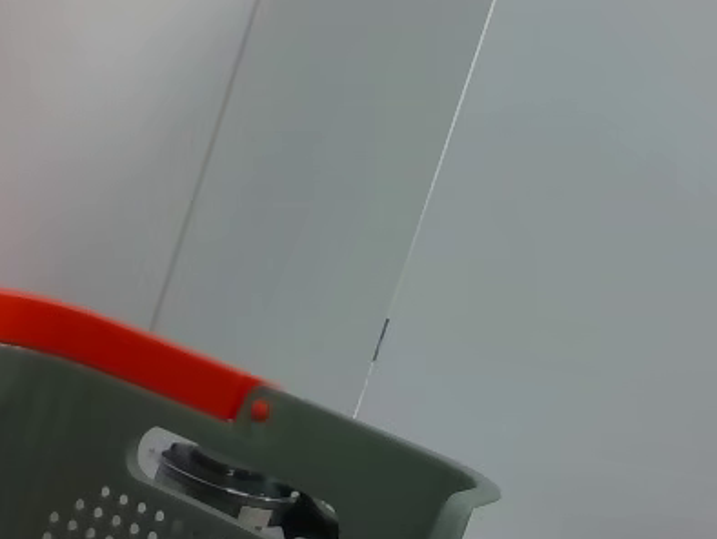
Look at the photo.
Prompt: What's the 3D distance the point at <221, 46> to the point at <373, 157>?
[A] 0.16 m
[B] 0.10 m
[C] 0.25 m
[D] 0.38 m
Response: [C]

Prompt: How far does the camera sit from the point at <353, 496>?
[A] 0.46 m
[B] 0.70 m
Response: [A]

Prompt: what depth is the point at <279, 441> at
[A] 0.48 m
[B] 0.27 m
Response: [A]

Prompt: If I'm looking through this camera, how far away is the point at <570, 82>?
[A] 0.95 m
[B] 1.40 m
Response: [A]

Prompt: Which is nearest the camera out of the point at <499, 283> and the point at <155, 20>?
[A] the point at <155, 20>
[B] the point at <499, 283>
Response: [A]

